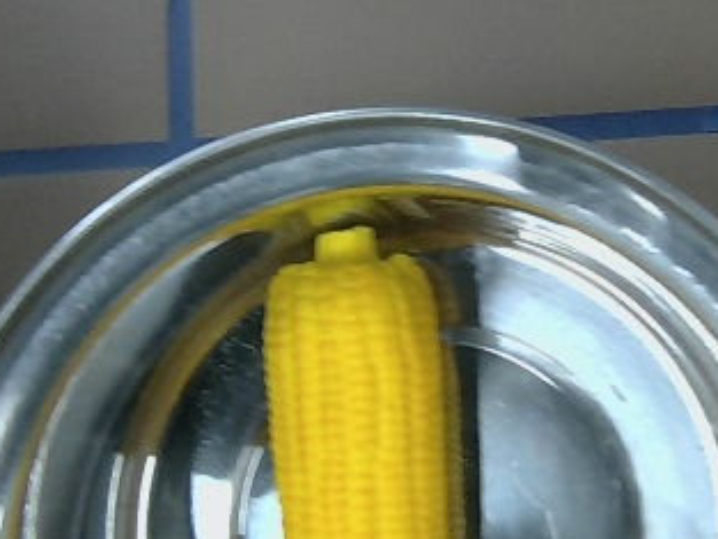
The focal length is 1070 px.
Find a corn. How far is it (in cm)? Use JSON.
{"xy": [359, 368], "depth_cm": 29.3}
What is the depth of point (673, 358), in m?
0.318
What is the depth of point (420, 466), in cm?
29.8
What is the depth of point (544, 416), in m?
0.350
